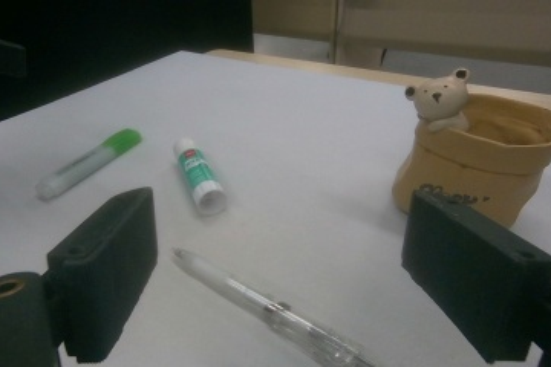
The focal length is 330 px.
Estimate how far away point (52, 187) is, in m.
0.312
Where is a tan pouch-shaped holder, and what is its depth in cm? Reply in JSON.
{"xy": [479, 165], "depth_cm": 19.6}
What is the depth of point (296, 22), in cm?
187.1
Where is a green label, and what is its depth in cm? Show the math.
Location: (193, 164)
Edge pixels: (183, 173), (207, 162)
Span in the image = √((207 − 183)² + (173 − 162)²) = 26 px
Actual span ≈ 2.3 cm
Distance from the camera = focal length × actual span / span in the image = 330 × 2.3 / 26 = 29.2 cm
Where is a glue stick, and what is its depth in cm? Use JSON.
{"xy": [207, 193], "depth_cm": 26.3}
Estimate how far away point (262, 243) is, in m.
0.245
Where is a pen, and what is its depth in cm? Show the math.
Location: (117, 144)
Edge pixels: (39, 194), (136, 133)
Span in the image = √((136 − 39)² + (194 − 133)²) = 115 px
Actual span ≈ 11.8 cm
Distance from the camera = focal length × actual span / span in the image = 330 × 11.8 / 115 = 33.9 cm
